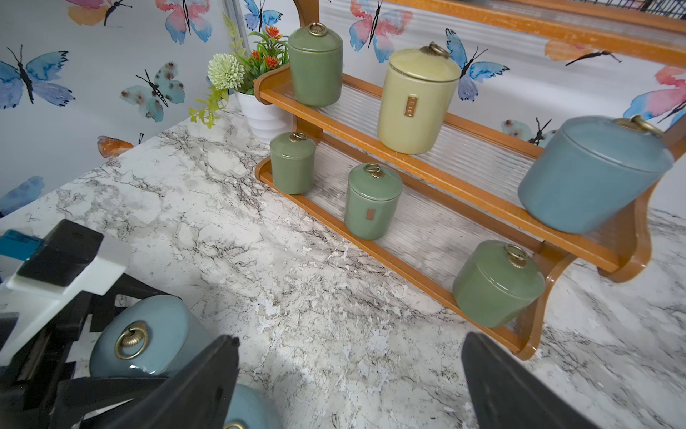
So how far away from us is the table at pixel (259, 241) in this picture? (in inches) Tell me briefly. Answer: Its depth is about 15.7 inches.
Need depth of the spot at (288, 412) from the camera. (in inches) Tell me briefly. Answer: Maybe 10.4 inches.
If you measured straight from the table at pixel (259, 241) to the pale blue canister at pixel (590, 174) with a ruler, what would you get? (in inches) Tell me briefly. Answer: Straight line: 15.9 inches.
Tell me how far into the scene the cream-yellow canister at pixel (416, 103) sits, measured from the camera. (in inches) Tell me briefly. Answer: That's 10.0 inches.
